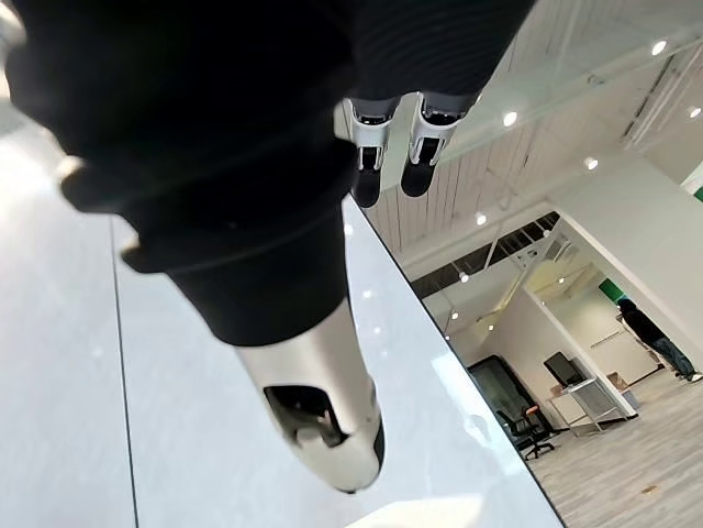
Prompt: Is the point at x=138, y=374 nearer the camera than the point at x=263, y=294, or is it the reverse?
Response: point at x=263, y=294

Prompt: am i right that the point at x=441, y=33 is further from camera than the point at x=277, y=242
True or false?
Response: true

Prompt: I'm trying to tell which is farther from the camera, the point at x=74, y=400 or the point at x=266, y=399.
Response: point at x=74, y=400

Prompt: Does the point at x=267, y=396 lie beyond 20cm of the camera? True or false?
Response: false

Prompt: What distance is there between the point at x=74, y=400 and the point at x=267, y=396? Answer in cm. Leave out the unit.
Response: 66.8

